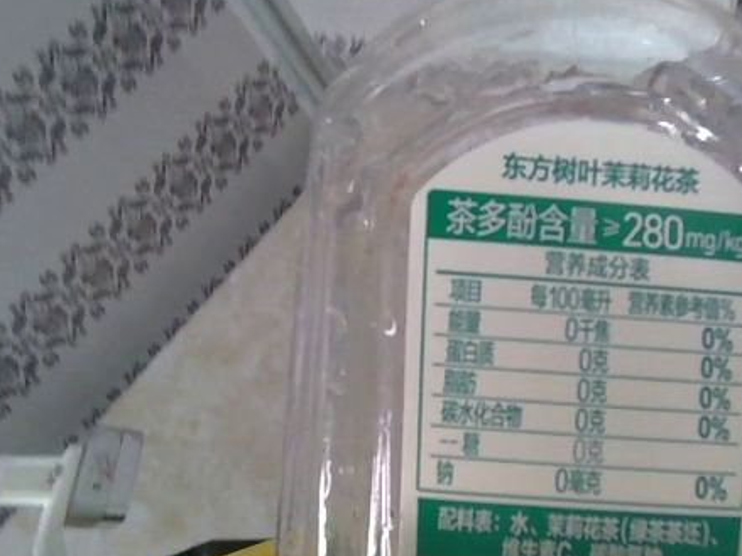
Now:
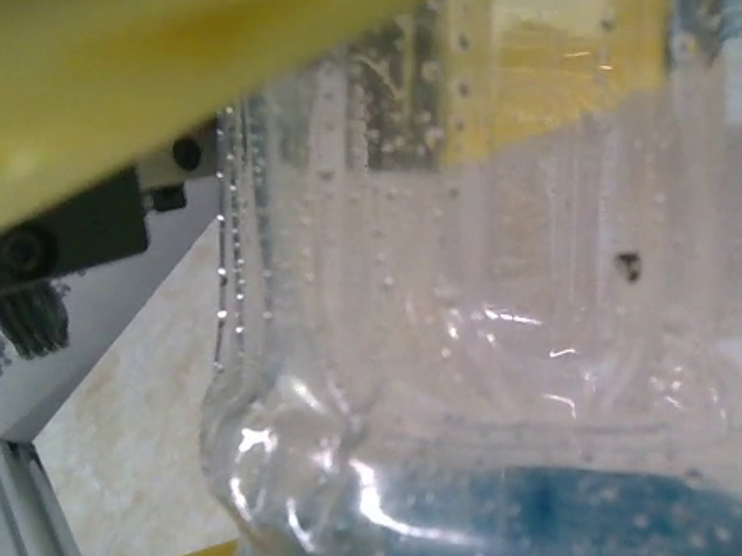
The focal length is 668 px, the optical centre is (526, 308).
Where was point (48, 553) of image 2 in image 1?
out of view
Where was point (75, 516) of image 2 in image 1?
out of view
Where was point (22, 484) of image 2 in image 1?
out of view
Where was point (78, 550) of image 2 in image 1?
out of view
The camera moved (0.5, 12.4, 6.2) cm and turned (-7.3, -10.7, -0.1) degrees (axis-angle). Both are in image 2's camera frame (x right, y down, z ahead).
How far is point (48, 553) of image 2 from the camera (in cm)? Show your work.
In image 1: out of view, so can't triangulate
Depth by eye ≈ 52.4 cm
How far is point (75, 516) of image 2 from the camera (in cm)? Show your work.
In image 1: out of view, so can't triangulate
Depth by eye ≈ 52.9 cm
